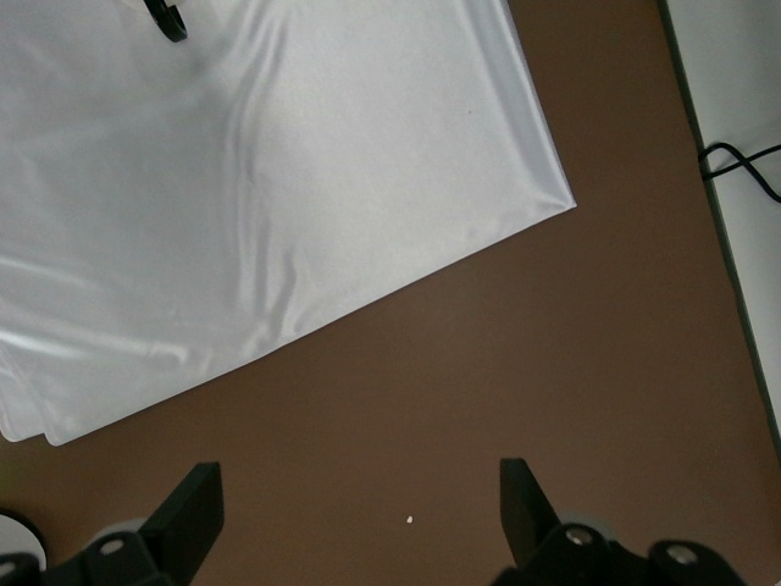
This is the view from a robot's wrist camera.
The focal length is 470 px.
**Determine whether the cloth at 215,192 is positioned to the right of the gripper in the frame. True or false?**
False

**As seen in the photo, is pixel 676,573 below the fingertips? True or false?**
True

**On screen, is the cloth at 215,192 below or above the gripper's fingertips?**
Above

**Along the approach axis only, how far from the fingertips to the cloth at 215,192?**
0.369 m

